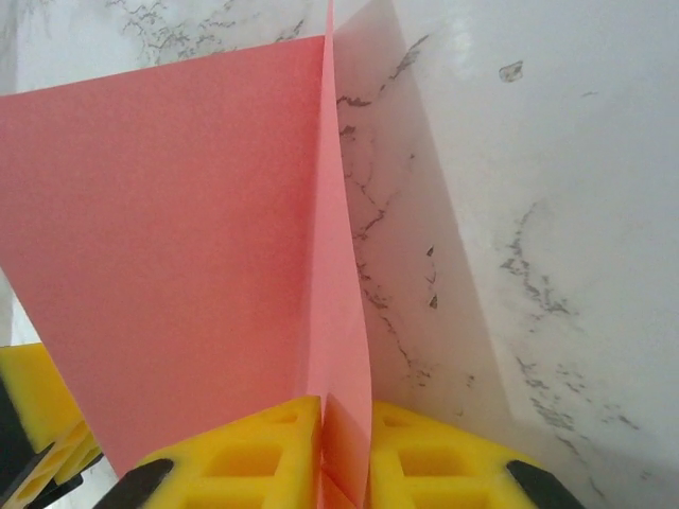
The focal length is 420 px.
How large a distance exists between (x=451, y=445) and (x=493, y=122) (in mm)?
57

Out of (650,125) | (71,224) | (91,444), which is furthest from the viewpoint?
(91,444)

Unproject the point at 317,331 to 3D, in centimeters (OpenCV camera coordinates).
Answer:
(-0.5, 1.8, 10.2)

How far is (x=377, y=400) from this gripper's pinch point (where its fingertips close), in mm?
9

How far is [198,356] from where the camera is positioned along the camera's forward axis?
10.4cm

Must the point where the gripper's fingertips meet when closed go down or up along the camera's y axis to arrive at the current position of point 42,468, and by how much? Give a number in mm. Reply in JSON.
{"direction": "down", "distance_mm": 30}

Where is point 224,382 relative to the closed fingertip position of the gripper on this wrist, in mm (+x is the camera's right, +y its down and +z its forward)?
(-30, -4, 13)

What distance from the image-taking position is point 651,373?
0.061 m

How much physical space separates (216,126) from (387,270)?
0.050 m

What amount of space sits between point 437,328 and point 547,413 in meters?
0.024

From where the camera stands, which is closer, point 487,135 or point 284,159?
point 487,135

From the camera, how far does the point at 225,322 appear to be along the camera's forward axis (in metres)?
0.103

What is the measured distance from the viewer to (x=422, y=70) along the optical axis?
0.084 metres

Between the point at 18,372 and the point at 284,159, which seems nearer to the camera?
the point at 284,159

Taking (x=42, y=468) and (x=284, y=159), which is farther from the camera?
(x=42, y=468)

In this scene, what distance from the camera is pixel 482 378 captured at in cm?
7.9

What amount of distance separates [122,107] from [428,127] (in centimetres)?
6.3

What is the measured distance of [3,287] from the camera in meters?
0.397

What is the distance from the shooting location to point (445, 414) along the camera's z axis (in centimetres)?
8.4

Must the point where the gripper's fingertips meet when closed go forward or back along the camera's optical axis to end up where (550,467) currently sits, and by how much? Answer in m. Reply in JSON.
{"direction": "back", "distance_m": 0.022}

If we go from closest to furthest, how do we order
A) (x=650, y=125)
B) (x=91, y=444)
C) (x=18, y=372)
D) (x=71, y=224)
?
(x=650, y=125), (x=71, y=224), (x=18, y=372), (x=91, y=444)

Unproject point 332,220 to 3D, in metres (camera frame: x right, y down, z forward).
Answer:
(-0.002, -0.009, 0.098)

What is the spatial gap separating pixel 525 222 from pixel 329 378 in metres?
0.052

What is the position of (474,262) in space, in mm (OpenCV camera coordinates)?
(26, 1, 79)

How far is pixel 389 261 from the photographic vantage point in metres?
0.092

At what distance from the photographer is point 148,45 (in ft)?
0.552

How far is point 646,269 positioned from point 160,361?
10.0 centimetres
